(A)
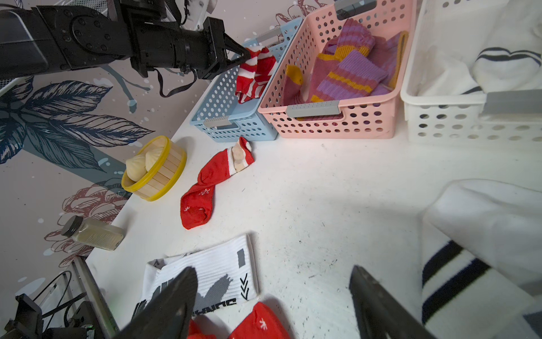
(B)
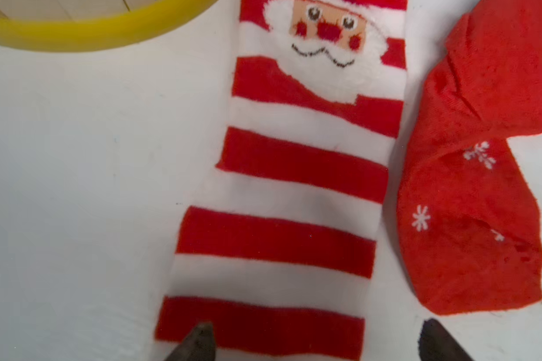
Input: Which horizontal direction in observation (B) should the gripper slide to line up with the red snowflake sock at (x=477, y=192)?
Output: right
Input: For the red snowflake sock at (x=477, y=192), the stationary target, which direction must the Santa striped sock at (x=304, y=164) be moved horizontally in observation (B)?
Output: right
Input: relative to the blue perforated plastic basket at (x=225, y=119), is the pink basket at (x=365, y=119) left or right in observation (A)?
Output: right
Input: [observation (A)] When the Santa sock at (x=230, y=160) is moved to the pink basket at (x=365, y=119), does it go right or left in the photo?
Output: right
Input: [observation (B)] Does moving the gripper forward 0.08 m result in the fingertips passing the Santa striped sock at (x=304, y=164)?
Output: yes
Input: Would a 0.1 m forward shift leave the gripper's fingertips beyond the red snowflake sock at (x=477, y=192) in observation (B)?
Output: yes
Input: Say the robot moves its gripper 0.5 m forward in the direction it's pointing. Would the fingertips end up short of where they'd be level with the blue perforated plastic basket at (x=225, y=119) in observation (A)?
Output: no
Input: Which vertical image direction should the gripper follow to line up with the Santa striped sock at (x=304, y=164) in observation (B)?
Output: up
